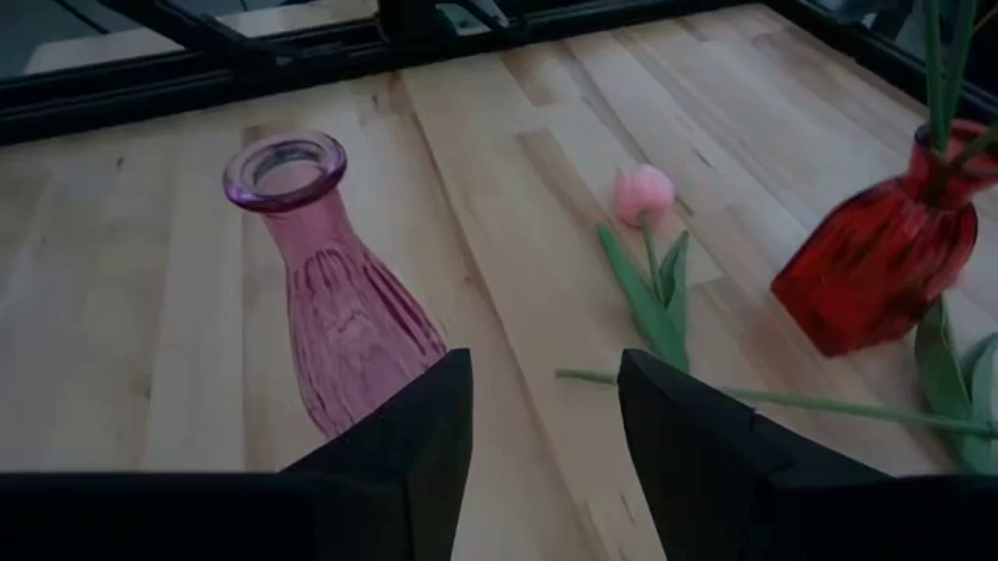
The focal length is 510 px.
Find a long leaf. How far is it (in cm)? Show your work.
Location: (941, 381)
Edge pixels: (925, 315), (950, 416)
Size in pixels = sqrt((950 - 925)^2 + (416 - 315)^2) = 104 px
True size: about 4.8 cm
Depth = focal length * true size / size in pixels = 510 * 4.8 / 104 = 23.5 cm
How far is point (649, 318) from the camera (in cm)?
26.6
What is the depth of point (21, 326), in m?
0.28
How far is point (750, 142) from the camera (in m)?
0.37
